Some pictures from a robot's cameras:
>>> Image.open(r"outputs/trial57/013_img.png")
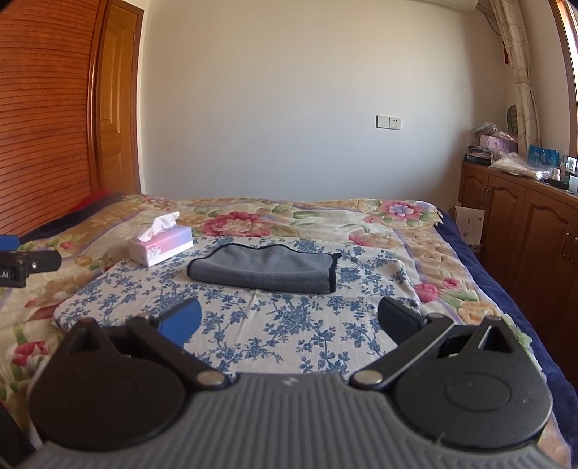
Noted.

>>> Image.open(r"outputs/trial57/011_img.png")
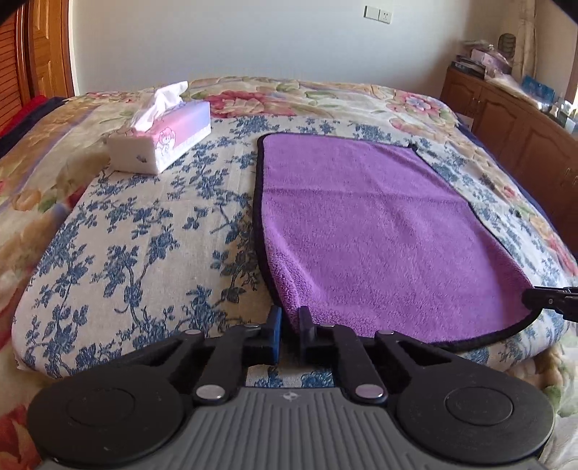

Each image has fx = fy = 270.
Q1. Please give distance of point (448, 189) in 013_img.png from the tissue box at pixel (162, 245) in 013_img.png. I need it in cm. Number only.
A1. 185.4

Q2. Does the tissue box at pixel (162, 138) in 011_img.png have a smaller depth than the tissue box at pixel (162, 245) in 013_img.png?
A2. Yep

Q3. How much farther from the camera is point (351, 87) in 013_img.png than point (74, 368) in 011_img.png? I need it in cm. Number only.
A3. 143.1

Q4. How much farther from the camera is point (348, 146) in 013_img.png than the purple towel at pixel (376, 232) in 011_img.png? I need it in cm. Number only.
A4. 145.8

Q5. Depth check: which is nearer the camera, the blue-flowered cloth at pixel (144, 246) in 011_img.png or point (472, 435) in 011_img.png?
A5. point (472, 435) in 011_img.png

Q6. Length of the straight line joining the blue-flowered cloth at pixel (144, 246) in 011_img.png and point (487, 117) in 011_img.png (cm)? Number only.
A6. 168.9

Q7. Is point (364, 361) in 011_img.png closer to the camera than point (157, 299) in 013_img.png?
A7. Yep

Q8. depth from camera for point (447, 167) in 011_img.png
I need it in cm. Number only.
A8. 42.2

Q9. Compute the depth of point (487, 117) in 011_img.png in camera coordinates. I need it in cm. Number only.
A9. 108.0

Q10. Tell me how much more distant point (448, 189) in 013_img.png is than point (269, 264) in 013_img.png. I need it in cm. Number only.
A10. 111.4

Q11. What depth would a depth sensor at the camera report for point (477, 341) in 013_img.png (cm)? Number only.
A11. 6.3

